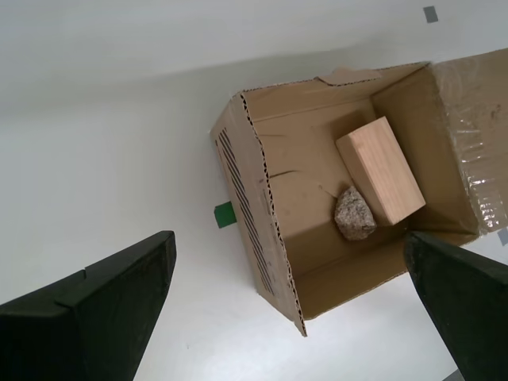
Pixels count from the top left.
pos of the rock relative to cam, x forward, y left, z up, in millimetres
(382, -118, -34)

